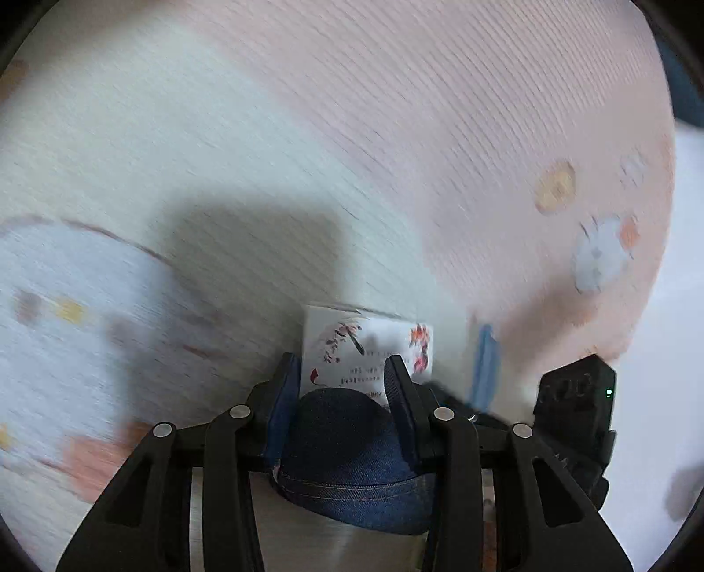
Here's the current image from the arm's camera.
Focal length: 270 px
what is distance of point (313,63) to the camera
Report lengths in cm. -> Approximately 14.2 cm
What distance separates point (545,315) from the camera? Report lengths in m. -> Approximately 0.390 m
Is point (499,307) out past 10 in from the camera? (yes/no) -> Yes
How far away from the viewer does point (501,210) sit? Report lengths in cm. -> Approximately 24.4 cm
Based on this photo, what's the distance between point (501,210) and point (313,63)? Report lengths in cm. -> Approximately 22.8 cm
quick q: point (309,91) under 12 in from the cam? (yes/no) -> Yes
